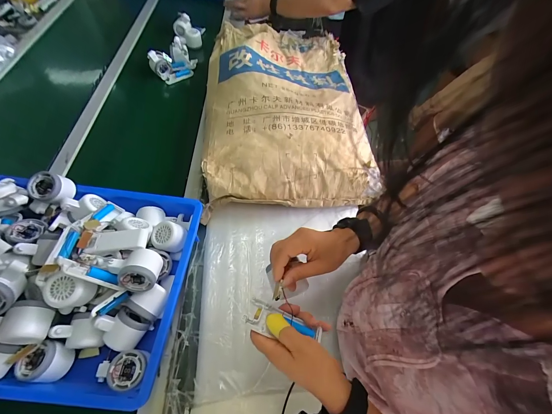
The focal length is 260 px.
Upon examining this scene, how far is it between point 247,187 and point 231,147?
0.106 meters

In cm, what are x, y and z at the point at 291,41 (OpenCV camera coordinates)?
(5.8, -62.2, 96.8)

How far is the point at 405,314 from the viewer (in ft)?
0.916

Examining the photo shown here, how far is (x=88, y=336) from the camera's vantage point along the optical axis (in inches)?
16.68

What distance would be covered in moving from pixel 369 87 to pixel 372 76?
0.262 ft

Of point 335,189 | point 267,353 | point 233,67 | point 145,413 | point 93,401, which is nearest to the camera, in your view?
point 267,353

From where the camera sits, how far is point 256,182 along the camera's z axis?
582 millimetres

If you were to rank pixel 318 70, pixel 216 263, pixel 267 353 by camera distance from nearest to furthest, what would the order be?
pixel 267 353
pixel 216 263
pixel 318 70

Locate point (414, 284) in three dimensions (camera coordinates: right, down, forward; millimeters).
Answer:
(149, 83, 276)

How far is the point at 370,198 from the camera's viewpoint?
64.4 cm

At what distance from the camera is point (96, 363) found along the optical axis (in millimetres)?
444

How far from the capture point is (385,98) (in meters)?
1.382

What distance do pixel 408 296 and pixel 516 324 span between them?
0.105 metres

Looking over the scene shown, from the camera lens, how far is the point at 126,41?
3.379 feet

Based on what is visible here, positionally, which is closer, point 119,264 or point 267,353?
point 267,353

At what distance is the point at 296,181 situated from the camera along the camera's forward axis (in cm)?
60.1

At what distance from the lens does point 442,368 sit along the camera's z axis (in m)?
0.224

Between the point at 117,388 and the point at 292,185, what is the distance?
481mm

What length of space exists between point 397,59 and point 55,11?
1442 millimetres

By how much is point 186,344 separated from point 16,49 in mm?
1099

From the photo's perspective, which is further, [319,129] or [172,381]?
[319,129]

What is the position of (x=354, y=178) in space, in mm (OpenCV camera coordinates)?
(187, -68, 613)

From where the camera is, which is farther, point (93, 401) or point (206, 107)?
point (206, 107)
